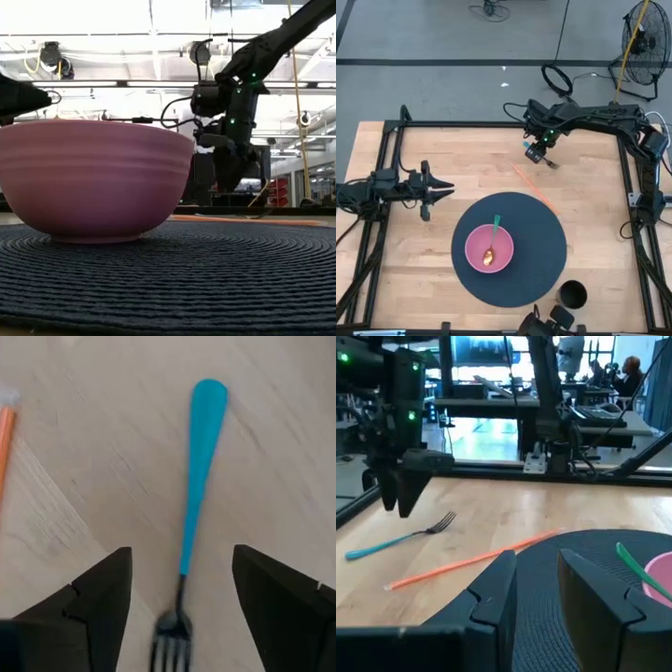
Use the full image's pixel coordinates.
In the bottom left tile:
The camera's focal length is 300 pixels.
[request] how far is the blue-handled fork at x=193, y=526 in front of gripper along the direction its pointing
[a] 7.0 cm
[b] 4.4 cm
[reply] [b] 4.4 cm
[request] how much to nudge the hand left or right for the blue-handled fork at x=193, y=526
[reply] 1.0 cm to the right
